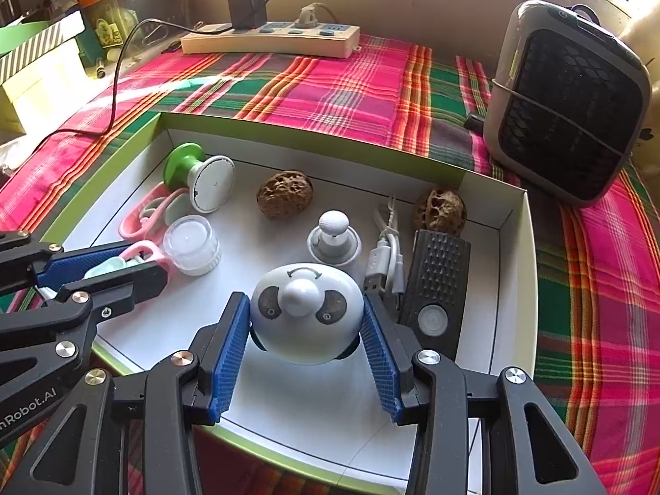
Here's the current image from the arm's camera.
If the gripper were directly over the black remote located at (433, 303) but should be over the white knob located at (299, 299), which way should it shift to correct the error, left or right?
left
Which side of the image is free of the black remote, right or left?
left
